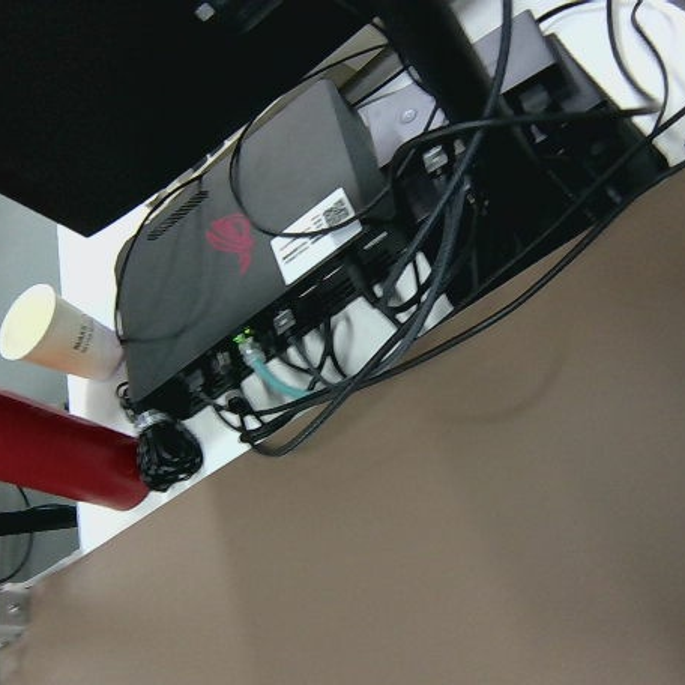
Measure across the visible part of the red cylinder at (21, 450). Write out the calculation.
Physical span ~ 6.4 cm
Edges: (11, 483), (37, 403)
Span in the image = sqrt((37 - 11)**2 + (483 - 403)**2) = 84 px
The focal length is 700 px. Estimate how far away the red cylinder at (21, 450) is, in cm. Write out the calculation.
Depth = focal length * physical span / span in the image = 700 * 6.4 / 84 = 53.3 cm
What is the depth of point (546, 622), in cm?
32.0
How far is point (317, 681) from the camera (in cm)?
36.2
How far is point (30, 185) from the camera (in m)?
0.476
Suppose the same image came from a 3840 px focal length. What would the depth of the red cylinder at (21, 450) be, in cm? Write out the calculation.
Depth = focal length * physical span / span in the image = 3840 * 6.4 / 84 = 292.6 cm
